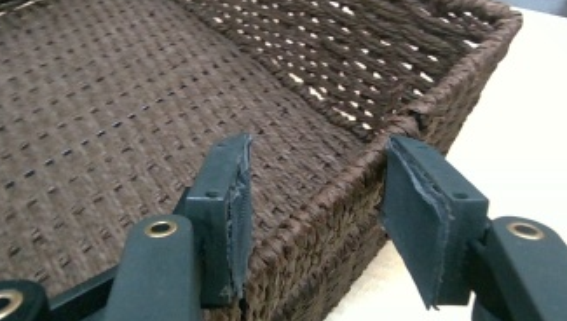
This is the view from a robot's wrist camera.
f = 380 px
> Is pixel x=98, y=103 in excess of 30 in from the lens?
no
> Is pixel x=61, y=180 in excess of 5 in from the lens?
yes
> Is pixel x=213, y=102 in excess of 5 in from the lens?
yes
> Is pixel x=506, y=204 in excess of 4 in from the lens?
yes
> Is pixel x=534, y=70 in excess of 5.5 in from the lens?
yes
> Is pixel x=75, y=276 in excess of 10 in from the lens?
no
